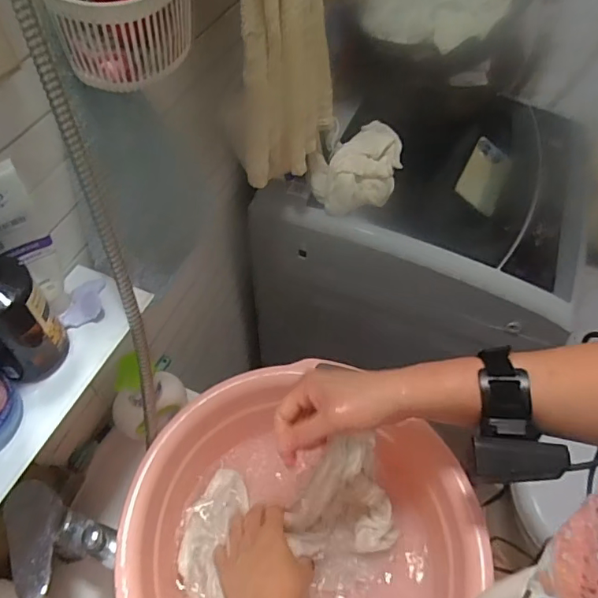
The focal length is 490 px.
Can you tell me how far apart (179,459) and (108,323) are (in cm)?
17.8

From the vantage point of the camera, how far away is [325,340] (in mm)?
986

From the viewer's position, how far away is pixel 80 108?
42.0 cm

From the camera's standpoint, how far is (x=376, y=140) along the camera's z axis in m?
0.747

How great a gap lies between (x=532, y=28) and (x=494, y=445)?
0.785m

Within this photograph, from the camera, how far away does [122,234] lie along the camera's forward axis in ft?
1.770

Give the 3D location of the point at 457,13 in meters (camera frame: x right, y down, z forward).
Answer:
(0.237, -0.432, 0.737)

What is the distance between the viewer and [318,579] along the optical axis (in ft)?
1.782

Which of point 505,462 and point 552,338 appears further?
point 552,338

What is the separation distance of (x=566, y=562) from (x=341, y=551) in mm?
284

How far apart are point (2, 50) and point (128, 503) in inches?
16.95

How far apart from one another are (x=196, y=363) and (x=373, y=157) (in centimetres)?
49.6

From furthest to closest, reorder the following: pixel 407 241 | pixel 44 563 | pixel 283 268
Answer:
pixel 283 268, pixel 407 241, pixel 44 563

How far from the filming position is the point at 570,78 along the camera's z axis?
3.053ft

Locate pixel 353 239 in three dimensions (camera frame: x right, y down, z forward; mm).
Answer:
(80, -92, 758)

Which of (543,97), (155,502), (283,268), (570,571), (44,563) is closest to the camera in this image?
(570,571)

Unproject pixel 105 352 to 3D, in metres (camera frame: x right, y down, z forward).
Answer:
(-0.182, 0.050, 0.453)

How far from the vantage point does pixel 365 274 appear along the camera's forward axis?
819mm

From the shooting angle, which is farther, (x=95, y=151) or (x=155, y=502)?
(x=155, y=502)

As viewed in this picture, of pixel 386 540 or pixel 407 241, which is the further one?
pixel 407 241

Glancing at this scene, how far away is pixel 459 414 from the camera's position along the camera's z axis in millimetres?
433

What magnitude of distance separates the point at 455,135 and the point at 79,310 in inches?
29.88

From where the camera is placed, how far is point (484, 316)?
77.8 centimetres
